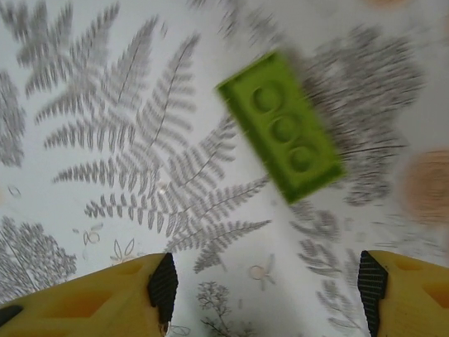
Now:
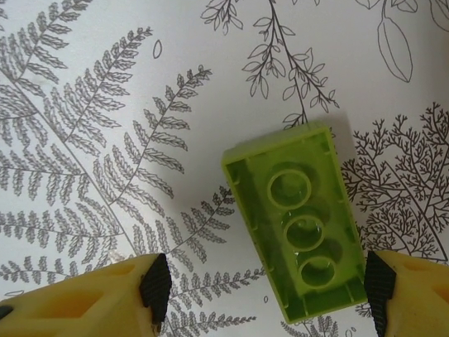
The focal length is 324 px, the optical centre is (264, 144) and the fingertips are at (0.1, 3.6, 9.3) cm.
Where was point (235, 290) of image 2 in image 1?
[250, 198]
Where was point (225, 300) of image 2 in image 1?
[244, 209]
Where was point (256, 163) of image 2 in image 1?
[240, 87]
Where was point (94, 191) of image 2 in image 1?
[139, 136]
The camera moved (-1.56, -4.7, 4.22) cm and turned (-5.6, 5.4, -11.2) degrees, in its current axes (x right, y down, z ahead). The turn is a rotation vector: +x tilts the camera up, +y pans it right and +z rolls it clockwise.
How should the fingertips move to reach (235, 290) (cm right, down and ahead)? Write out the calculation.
Match in image 1: (250, 198)
Lens distortion: small
Corrected for the turn = (250, 198) rotated by (5.6, -5.4, 11.2) degrees = (213, 160)
Disparity in y = 160 - 290 = -130 px
Pixels from centre = 160 - 144 = 16 px
Depth = (focal length × move down - pixels from centre × move ahead) / disparity = (324 × (-4.7) - 16 × 4.22) / (-130) = (-1522.8 - 67.52) / (-130) = -1590.32 / (-130) = 12.2 cm
Right of the camera = (x - centre x) × depth / focal length = (235 - 264) × 12.2 / 324 = -1.1 cm
Down from the camera = (y - centre y) × depth / focal length = (290 - 144) × 12.2 / 324 = 5.5 cm
From the fingertips = (right, down, depth) - fingertips = (-1.1, 5.5, 12.2) - (0.1, 3.6, 9.3) = (-1.2, 1.9, 2.9) cm
Between the fingers? no
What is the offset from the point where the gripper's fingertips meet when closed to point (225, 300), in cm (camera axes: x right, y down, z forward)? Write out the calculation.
Match in image 1: (244, 209)
Lens distortion: small
Corrected for the turn = (244, 209) rotated by (5.6, -5.4, 11.2) degrees = (205, 169)
Disparity in y = 169 - 300 = -131 px
Pixels from centre = 169 - 144 = 25 px
Depth = (focal length × move down - pixels from centre × move ahead) / disparity = (324 × (-4.7) - 25 × 4.22) / (-131) = (-1522.8 - 105.5) / (-131) = -1628.3 / (-131) = 12.4 cm
Right of the camera = (x - centre x) × depth / focal length = (225 - 264) × 12.4 / 324 = -1.5 cm
Down from the camera = (y - centre y) × depth / focal length = (300 - 144) × 12.4 / 324 = 6.0 cm
From the fingertips = (right, down, depth) - fingertips = (-1.5, 6.0, 12.4) - (0.1, 3.6, 9.3) = (-1.6, 2.4, 3.1) cm
Between the fingers? no
